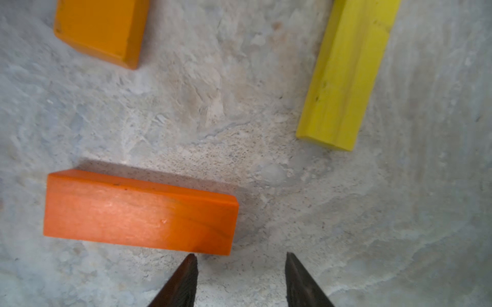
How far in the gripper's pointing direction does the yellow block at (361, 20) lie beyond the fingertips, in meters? 0.049 m
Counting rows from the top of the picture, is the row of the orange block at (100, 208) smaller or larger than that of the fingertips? Smaller
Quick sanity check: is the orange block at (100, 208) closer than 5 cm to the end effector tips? No
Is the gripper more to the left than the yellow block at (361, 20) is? Yes
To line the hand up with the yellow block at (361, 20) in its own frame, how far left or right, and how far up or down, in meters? Right by 0.063 m, up by 0.110 m
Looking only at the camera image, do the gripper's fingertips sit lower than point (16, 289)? No
